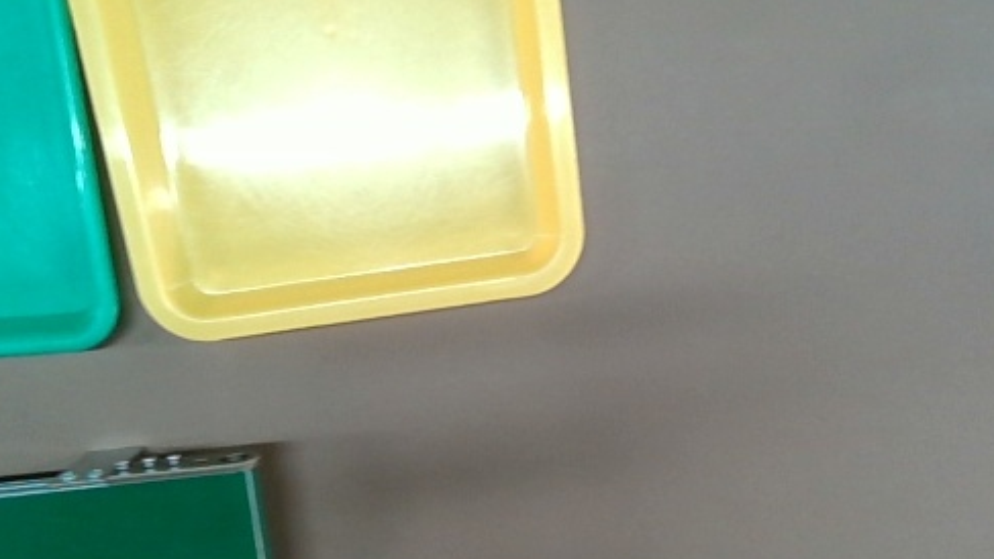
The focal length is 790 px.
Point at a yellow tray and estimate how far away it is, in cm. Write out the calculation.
Pixel: (329, 78)
Endpoints: (99, 123), (566, 73)
Span in the image = √((566 - 99)² + (123 - 73)²) = 470 px
Real span ≈ 26.6 cm
Depth = focal length × real span / span in the image = 790 × 26.6 / 470 = 44.7 cm
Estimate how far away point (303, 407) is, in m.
0.510
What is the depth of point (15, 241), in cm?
47.0
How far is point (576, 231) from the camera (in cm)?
47.9
